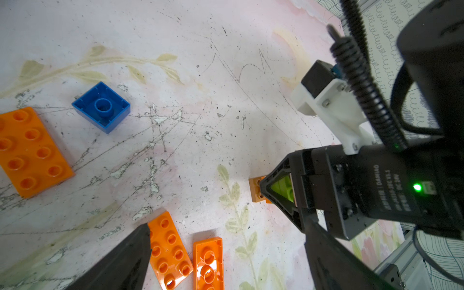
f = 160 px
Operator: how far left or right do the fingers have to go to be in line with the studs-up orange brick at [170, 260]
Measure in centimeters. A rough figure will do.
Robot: That's 6 cm left.
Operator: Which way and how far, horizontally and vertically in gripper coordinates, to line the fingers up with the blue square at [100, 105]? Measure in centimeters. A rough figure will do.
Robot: Move 12 cm left and 5 cm up.
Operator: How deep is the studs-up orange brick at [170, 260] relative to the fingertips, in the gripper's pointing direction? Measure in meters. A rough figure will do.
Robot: Something like 0.03 m.
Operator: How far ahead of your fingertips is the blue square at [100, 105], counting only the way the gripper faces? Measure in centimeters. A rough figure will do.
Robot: About 9 cm, forward only.
